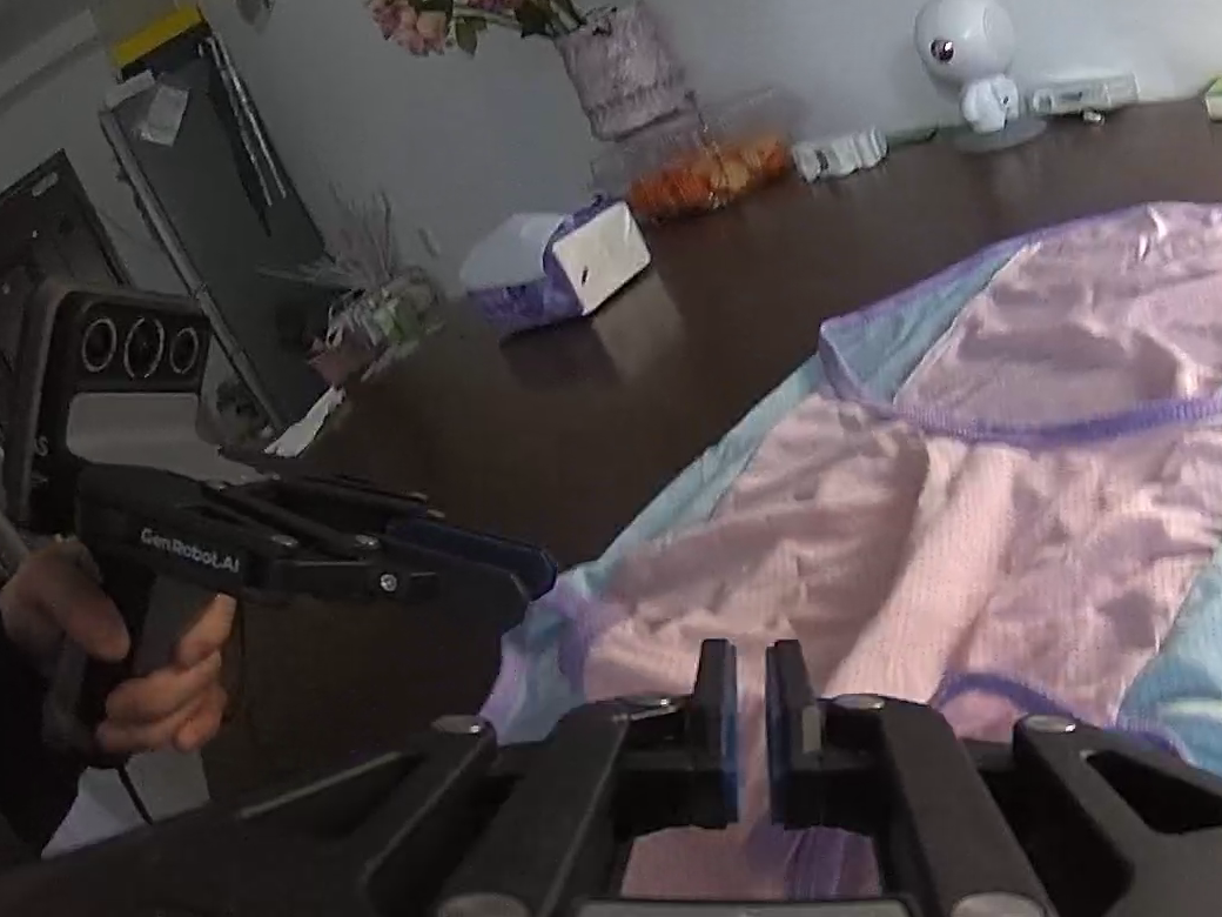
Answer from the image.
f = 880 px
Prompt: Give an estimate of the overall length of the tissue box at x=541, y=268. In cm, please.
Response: ~17.2 cm

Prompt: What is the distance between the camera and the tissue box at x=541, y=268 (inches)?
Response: ~27.9 in

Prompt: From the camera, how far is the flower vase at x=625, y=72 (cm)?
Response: ~99.0 cm

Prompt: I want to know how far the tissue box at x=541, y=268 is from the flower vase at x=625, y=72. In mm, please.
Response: ~420 mm

